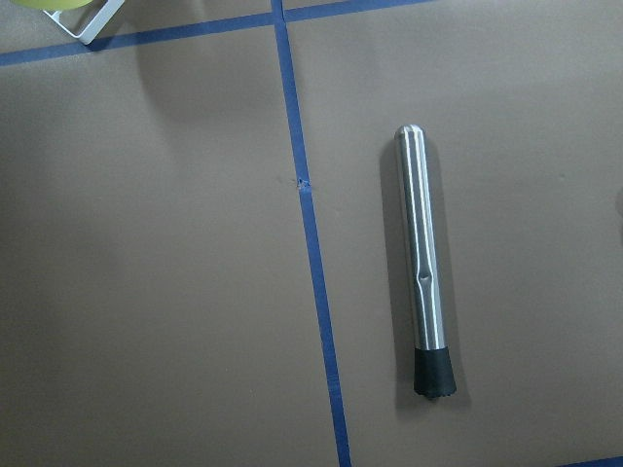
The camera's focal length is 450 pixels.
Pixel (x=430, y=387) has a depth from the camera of 34.2 cm.
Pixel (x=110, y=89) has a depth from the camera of 35.9 cm.
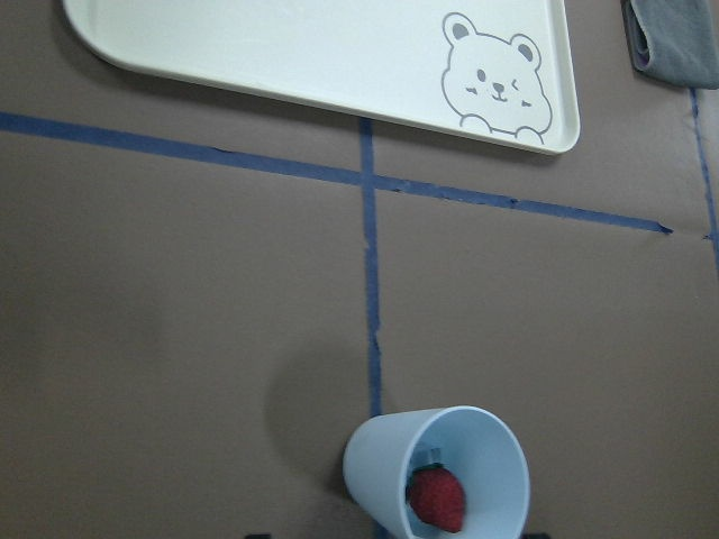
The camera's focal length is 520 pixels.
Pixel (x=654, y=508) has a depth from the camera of 42.0 cm.
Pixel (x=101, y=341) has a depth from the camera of 26.4 cm.
